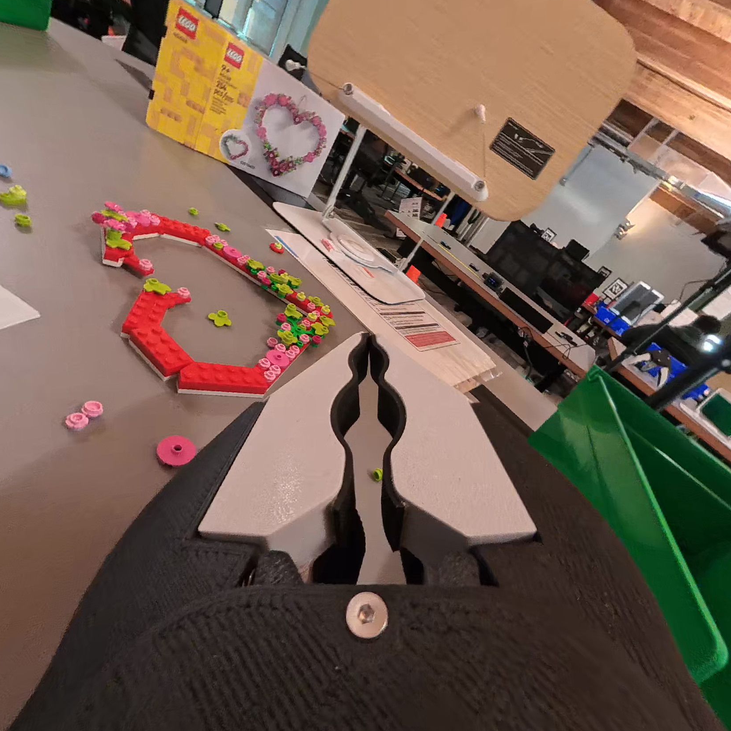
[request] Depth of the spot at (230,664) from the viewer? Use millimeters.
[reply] Around 45 millimeters.
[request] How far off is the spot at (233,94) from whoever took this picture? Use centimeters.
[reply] Around 47.2 centimeters.
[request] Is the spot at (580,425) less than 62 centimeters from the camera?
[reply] Yep.
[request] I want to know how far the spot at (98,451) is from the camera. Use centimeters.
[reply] Around 15.1 centimeters.
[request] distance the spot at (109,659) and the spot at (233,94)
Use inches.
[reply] Around 23.4 inches.
